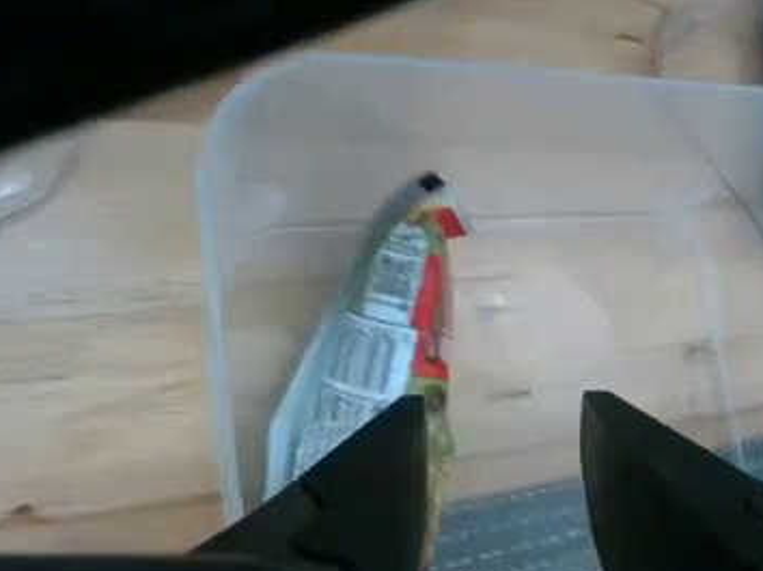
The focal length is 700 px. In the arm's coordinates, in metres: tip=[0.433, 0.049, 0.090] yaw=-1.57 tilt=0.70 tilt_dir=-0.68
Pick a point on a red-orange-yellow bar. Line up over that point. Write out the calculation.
Red-orange-yellow bar: at (378, 332)
Where the gripper would land: (326, 430)
Error right in the image ≈ 0.001 m
Error up in the image ≈ 0.022 m
Image right, in the arm's axes = (cos(yaw), sin(yaw)) = (cos(-1.57), sin(-1.57)) = (0.001, -1.000)
Image up, in the arm's axes = (-sin(yaw), cos(yaw)) = (1.000, 0.001)
Move = error right × image right + error up × image up = 0.001 × (0.001, -1.000) + 0.022 × (1.000, 0.001) = (0.022, -0.001) m
Goal = tip + move = (0.433, 0.049) + (0.022, -0.001) = (0.455, 0.048) m
Distance to move = √(0.022² + (-0.001)²) = 0.022 m
Lined up before moving (within 0.02 m)? 0.022 ≥ 0.02, so no
